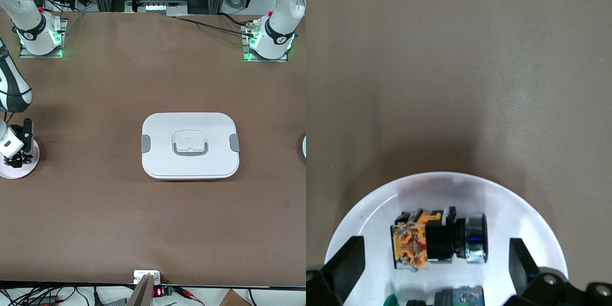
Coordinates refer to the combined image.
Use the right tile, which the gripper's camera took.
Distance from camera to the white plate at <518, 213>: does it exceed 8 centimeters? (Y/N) Y
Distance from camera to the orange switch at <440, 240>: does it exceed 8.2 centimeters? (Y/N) Y
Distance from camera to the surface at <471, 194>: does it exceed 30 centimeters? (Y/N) N
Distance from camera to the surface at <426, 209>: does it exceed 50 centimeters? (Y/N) N
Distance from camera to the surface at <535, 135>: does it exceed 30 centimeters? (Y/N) N
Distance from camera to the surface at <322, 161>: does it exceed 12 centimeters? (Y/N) Y
